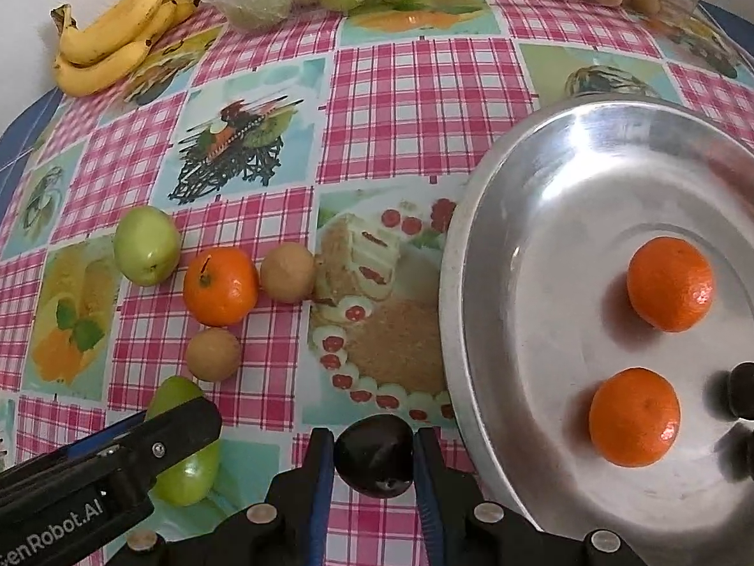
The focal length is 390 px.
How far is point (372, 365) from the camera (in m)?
0.167
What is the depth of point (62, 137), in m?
0.299
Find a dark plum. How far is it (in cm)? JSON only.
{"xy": [374, 455], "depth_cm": 12.0}
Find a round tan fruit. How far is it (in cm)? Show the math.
Position in the image: (289, 273)
Edges: (284, 303), (289, 242)
Span in the image = √((289 - 284)² + (303 - 242)²) = 61 px
Real span ≈ 2.7 cm
Distance = focal length · real span / span in the image = 390 · 2.7 / 61 = 17.3 cm
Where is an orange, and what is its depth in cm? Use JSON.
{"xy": [219, 285], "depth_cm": 16.0}
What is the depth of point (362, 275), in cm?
17.9
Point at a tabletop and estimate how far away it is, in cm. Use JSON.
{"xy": [404, 92], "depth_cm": 20.1}
